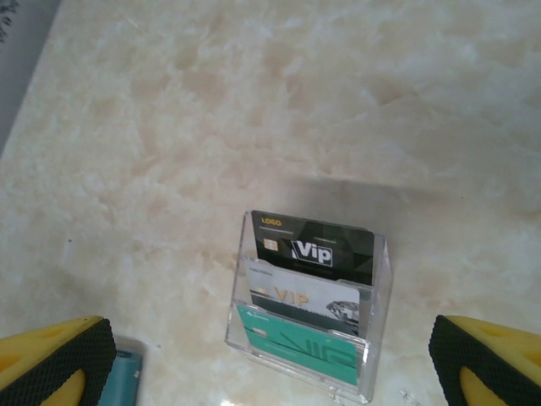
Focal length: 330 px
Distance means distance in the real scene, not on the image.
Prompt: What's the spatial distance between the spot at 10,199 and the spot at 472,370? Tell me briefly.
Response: I'd say 62.6 cm.

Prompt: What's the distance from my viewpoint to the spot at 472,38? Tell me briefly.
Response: Roughly 27.3 cm from the viewpoint.

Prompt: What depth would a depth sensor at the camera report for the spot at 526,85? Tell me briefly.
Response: Somewhere near 24.8 cm.

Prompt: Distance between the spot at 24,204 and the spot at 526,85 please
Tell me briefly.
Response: Best guess: 61.7 cm.

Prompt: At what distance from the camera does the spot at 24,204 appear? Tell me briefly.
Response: Somewhere near 49.0 cm.

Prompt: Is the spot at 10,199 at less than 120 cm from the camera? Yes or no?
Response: Yes.

